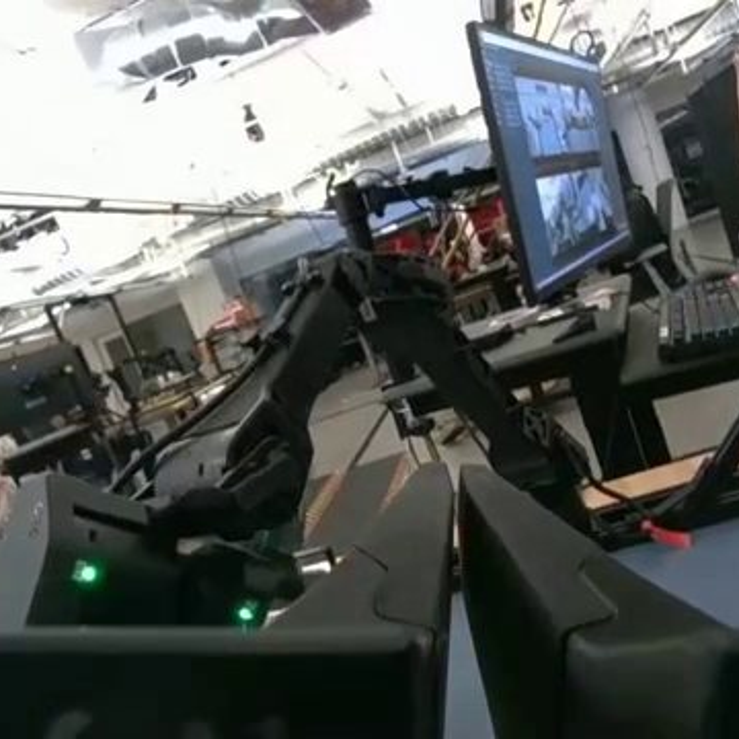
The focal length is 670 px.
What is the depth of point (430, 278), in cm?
52.4
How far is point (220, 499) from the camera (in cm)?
32.5
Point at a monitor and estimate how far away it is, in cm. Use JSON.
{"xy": [540, 83], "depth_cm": 115.2}
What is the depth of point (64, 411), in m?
3.957
